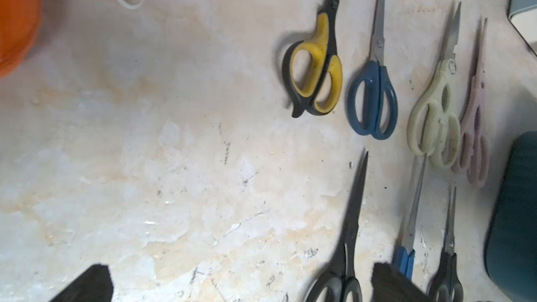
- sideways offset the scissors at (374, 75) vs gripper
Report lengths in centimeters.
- 12.6 cm right
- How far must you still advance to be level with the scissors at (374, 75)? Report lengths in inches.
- 7.8 in
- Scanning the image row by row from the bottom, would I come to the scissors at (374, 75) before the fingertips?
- no
